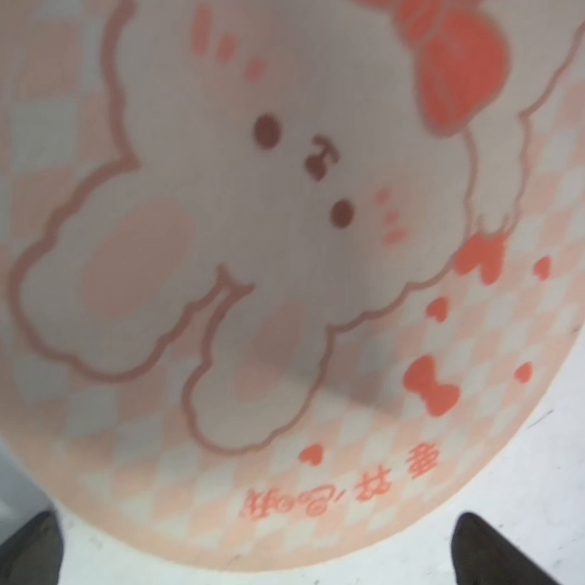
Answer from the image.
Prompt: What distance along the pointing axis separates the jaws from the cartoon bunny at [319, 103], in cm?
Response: roughly 3.2 cm

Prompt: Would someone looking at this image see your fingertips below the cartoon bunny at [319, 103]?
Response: yes

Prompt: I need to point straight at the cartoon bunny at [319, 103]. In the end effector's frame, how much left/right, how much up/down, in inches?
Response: right by 0.5 in; up by 3.5 in

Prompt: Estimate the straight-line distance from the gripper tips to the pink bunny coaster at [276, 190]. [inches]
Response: roughly 3.0 in

